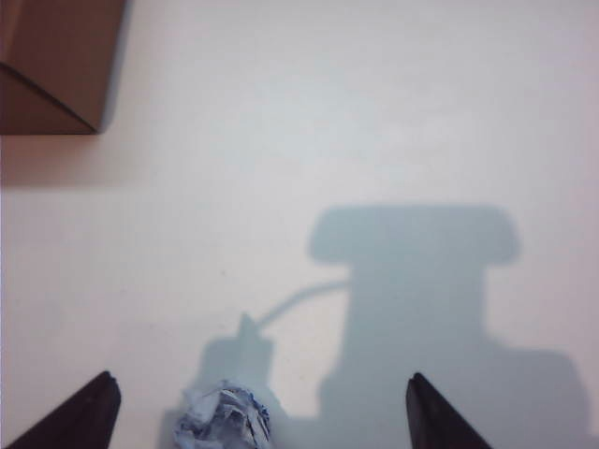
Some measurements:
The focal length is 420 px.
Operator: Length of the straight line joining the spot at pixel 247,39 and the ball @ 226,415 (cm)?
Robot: 17.7 centimeters.
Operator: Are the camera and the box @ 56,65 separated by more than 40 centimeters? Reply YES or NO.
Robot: NO.
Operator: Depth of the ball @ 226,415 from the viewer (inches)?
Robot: 6.2 inches.
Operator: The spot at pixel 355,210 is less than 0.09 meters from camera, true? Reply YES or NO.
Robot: NO.
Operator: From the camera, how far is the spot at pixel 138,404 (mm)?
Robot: 189 millimeters.
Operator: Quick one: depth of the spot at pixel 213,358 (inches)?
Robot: 7.4 inches.
